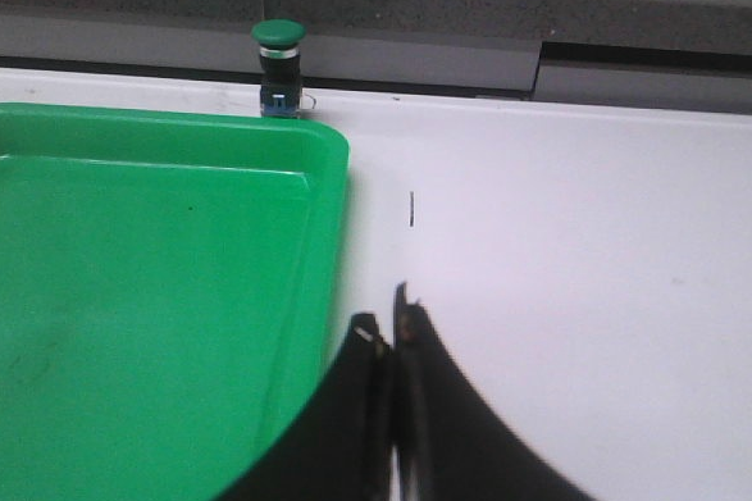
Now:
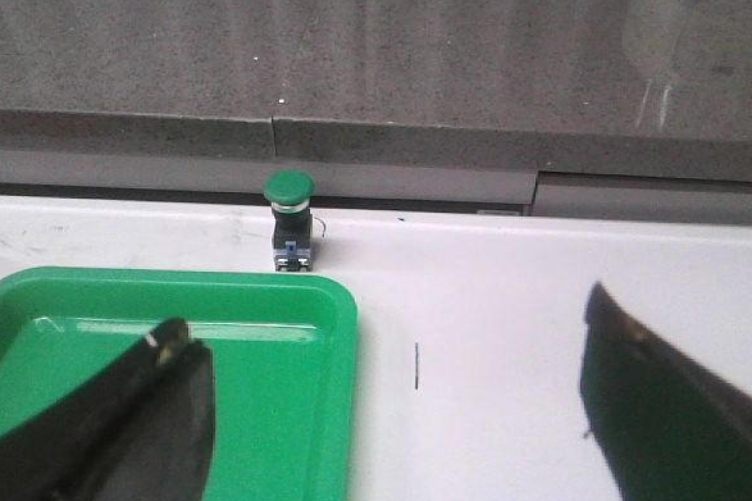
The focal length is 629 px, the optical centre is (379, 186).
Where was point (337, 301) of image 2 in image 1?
[328, 143]
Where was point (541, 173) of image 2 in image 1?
[544, 48]
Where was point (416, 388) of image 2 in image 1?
[411, 226]
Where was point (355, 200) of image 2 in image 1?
[348, 81]
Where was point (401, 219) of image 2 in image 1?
[396, 99]
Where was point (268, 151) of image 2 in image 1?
[257, 13]
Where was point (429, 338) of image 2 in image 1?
[425, 189]
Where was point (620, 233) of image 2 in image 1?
[626, 116]
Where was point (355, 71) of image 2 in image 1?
out of view
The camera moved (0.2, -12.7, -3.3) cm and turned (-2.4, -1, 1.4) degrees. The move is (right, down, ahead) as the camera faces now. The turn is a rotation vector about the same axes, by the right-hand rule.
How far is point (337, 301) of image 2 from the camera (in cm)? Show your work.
Match in image 1: (328, 143)
Lens distortion: small
With the camera's turn undone = (328, 143) rotated by (2.4, 1, -1.4) degrees = (338, 118)
Disparity in y = 118 - 301 = -183 px
Pixels from centre = 118 - 186 = -68 px
Depth = (focal length × move down - pixels from centre × move ahead) / disparity = (629 × (-12.7) - (-68) × (-3.3)) / (-183) = (-7988.3 - 224.4) / (-183) = -8212.7 / (-183) = 44.9 cm
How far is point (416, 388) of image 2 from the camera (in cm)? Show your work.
Match in image 1: (411, 226)
Lens distortion: small
With the camera's turn undone = (411, 226) rotated by (2.4, 1, -1.4) degrees = (423, 199)
Disparity in y = 199 - 388 = -189 px
Pixels from centre = 199 - 186 = 13 px
Depth = (focal length × move down - pixels from centre × move ahead) / disparity = (629 × (-12.7) - 13 × (-3.3)) / (-189) = (-7988.3 - (-42.9)) / (-189) = -7945.4 / (-189) = 42.0 cm
